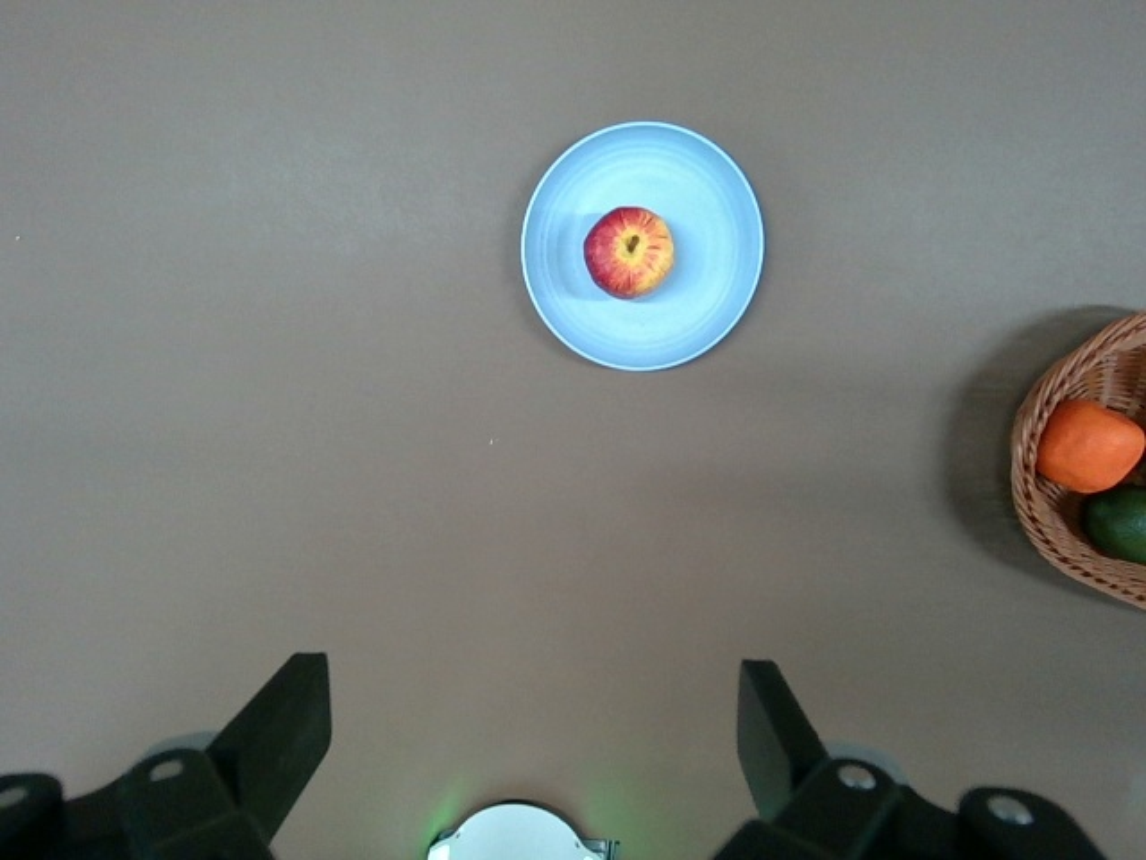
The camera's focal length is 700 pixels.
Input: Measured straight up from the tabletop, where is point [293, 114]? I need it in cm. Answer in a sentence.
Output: It's 0 cm up.
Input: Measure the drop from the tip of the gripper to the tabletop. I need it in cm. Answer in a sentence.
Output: The tips are 47 cm up.
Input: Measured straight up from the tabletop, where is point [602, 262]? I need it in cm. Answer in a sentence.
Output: Its height is 6 cm.
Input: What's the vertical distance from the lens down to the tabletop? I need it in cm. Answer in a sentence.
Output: It's 62 cm up.
